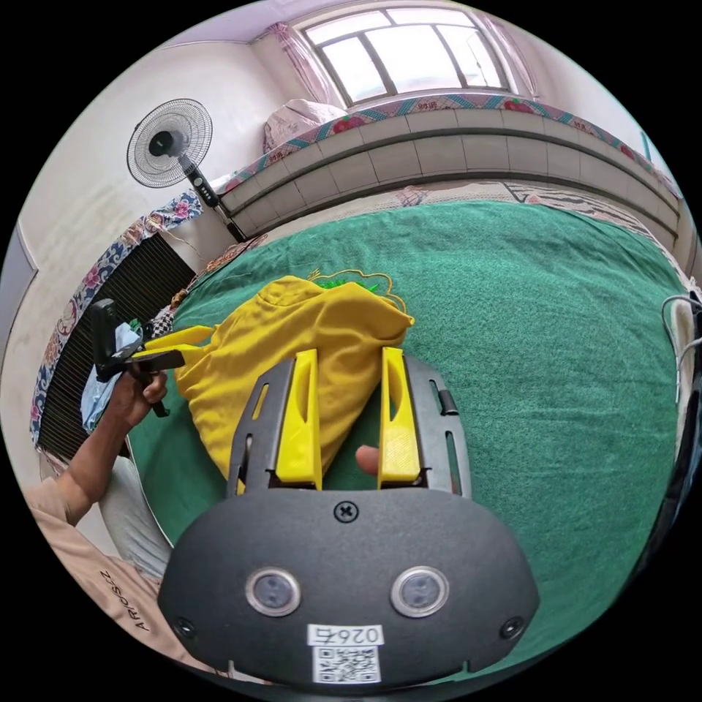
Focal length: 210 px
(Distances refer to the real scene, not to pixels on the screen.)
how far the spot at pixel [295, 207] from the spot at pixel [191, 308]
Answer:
Estimated: 114.9 centimetres.
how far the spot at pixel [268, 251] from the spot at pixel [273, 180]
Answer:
Estimated: 109.3 centimetres.
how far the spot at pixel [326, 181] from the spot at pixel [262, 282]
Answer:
Estimated: 114.8 centimetres.
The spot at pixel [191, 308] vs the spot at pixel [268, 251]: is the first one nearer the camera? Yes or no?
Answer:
no
